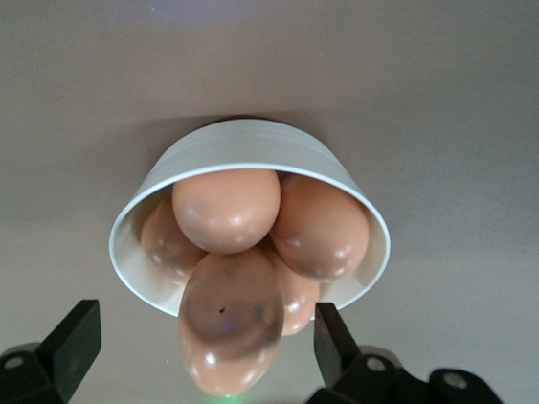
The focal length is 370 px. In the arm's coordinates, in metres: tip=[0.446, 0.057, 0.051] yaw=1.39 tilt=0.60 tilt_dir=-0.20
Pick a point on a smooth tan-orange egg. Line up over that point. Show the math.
Smooth tan-orange egg: pixel (321, 227)
Where the gripper would land: (210, 310)
Error right in the picture: about 0.044 m
Error up in the picture: about 0.045 m
Picture right, in the arm's axes = (cos(yaw), sin(yaw)) = (cos(1.39), sin(1.39)) = (0.180, 0.984)
Picture up, in the arm's axes = (-sin(yaw), cos(yaw)) = (-0.984, 0.180)
Move = error right * picture right + error up * picture up = 0.044 * (0.180, 0.984) + 0.045 * (-0.984, 0.180) = (-0.036, 0.051) m
Goal = tip + move = (0.446, 0.057) + (-0.036, 0.051) = (0.410, 0.108) m
Distance to move = sqrt((-0.036)^2 + 0.051^2) = 0.062 m
Lined up before moving (within 0.02 m)? 0.062 >= 0.02, so no
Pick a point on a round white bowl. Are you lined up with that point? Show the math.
Round white bowl: pixel (246, 143)
Where the gripper would land: (210, 310)
Error right in the picture: about 0.015 m
Error up in the picture: about 0.072 m
Picture right, in the arm's axes = (cos(yaw), sin(yaw)) = (cos(1.39), sin(1.39)) = (0.180, 0.984)
Picture up, in the arm's axes = (-sin(yaw), cos(yaw)) = (-0.984, 0.180)
Move = error right * picture right + error up * picture up = 0.015 * (0.180, 0.984) + 0.072 * (-0.984, 0.180) = (-0.068, 0.028) m
Goal = tip + move = (0.446, 0.057) + (-0.068, 0.028) = (0.378, 0.085) m
Distance to move = sqrt((-0.068)^2 + 0.028^2) = 0.074 m
Lined up (within 0.02 m)? 0.074 >= 0.02, so no
